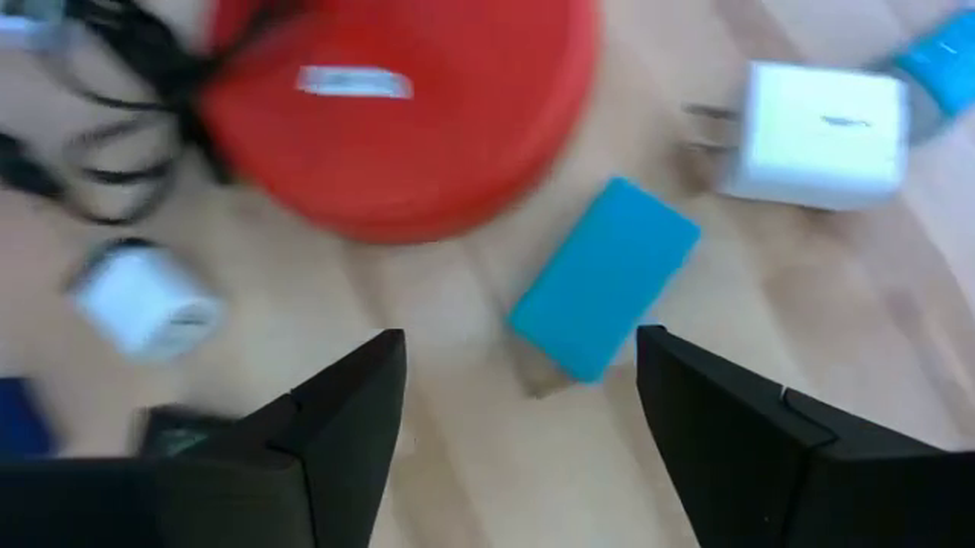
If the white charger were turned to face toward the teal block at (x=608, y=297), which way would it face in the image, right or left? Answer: left
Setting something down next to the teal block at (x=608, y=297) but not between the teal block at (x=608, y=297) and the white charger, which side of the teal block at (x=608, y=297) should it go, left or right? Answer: left
